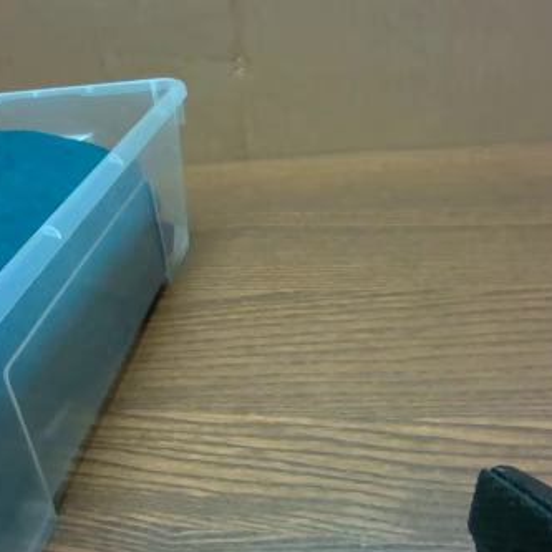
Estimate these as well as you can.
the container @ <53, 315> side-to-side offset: Left 83 millimeters.
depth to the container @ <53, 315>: 261 millimeters.
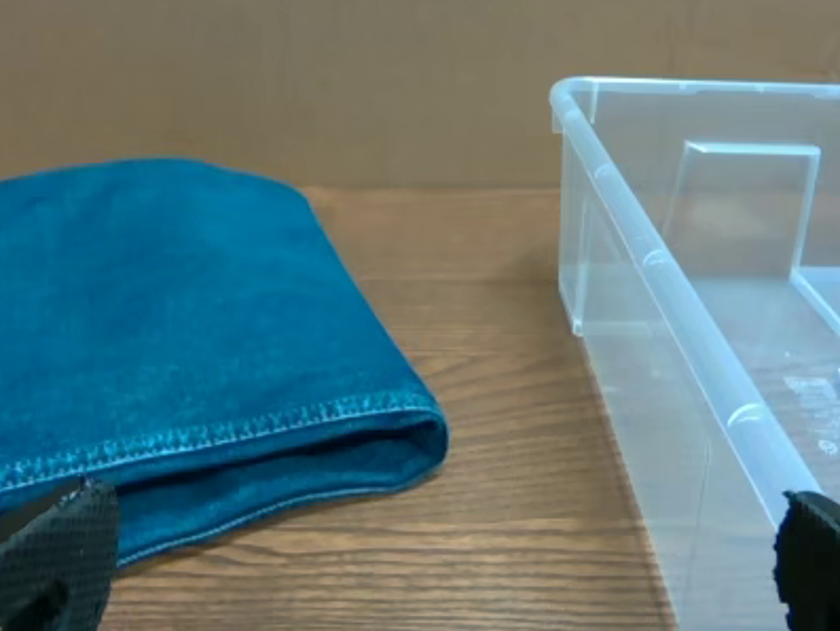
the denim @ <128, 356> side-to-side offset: Left 141 millimeters.
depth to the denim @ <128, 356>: 304 millimeters.
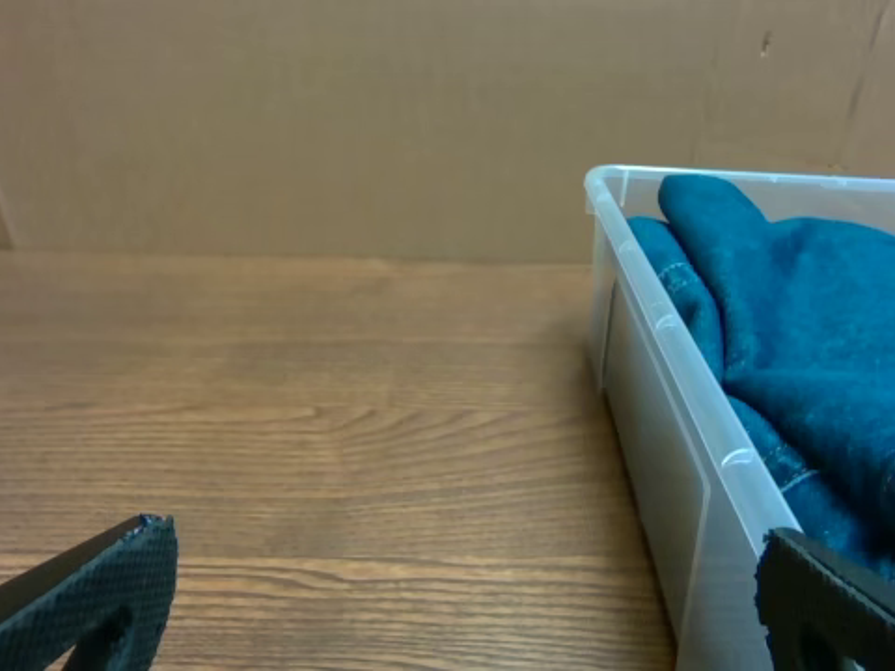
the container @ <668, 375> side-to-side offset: Right 75 millimeters.
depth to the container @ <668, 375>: 223 millimeters.
